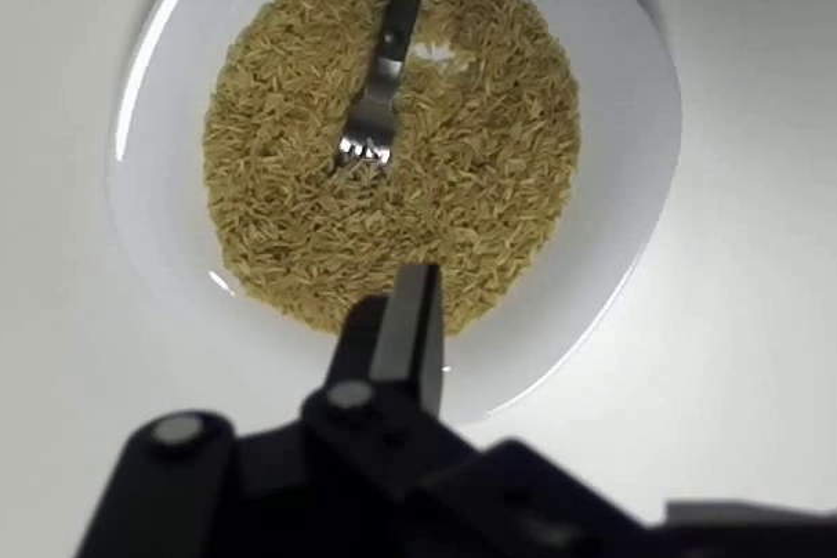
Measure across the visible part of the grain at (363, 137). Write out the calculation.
True size ≈ 15.2 cm
Endpoints: (216, 88), (564, 205)
Apparent size = √((564 − 216)² + (205 − 88)²) = 367 px
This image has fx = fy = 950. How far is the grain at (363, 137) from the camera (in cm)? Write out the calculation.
Depth = focal length × true size ÷ apparent size = 950 × 15.2 ÷ 367 = 39.3 cm
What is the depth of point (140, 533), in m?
0.090
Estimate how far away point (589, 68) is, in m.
0.387
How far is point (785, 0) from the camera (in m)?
0.394
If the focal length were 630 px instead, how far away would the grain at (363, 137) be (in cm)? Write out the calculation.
Depth = focal length × true size ÷ apparent size = 630 × 15.2 ÷ 367 = 26.1 cm
